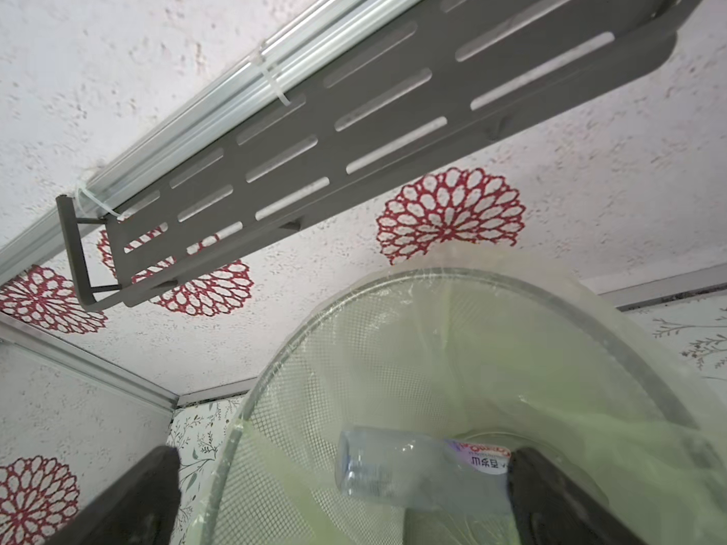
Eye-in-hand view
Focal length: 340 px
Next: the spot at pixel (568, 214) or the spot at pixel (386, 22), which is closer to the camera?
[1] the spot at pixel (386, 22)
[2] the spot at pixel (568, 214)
[1]
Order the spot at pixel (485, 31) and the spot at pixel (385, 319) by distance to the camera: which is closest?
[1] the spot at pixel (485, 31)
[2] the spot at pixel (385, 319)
[1]
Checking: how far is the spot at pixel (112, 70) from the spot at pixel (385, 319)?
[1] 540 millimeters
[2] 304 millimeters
[2]
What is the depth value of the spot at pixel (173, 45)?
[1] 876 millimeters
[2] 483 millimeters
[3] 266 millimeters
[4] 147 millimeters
[3]
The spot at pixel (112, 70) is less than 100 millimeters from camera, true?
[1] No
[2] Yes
[1]
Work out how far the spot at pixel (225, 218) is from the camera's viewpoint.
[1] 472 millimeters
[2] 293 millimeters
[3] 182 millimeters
[2]
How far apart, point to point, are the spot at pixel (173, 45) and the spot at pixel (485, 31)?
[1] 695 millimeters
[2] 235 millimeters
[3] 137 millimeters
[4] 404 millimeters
[2]
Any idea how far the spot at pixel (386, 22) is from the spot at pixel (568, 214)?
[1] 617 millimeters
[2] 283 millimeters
[2]
